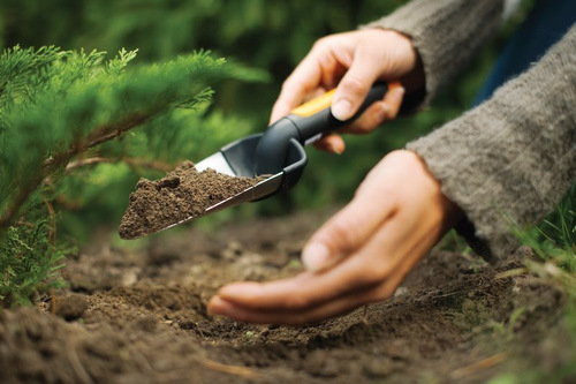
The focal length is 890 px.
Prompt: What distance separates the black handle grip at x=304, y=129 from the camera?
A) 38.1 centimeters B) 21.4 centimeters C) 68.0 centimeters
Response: C

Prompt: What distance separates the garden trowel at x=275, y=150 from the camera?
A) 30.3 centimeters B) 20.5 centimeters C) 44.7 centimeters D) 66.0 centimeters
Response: D

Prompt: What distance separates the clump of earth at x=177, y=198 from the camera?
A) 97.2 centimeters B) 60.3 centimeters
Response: B

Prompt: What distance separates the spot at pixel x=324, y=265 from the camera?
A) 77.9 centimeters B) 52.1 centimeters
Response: B

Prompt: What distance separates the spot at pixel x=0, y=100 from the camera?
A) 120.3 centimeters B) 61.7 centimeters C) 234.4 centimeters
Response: B

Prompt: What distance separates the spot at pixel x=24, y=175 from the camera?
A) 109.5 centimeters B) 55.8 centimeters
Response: B

